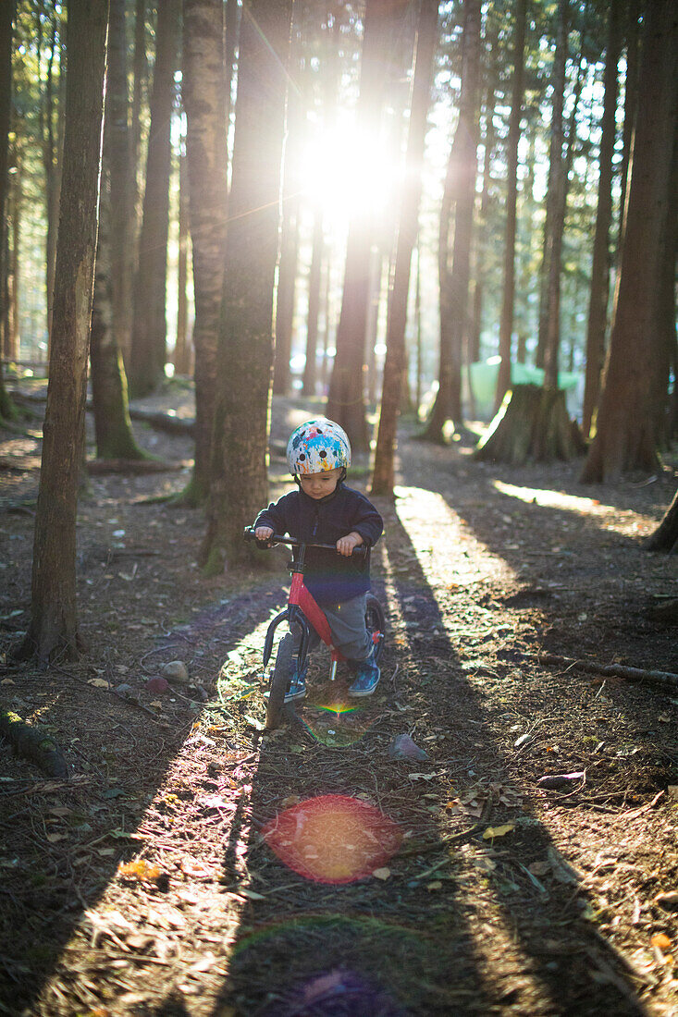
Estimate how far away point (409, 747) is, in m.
4.129
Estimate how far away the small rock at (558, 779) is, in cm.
367.6
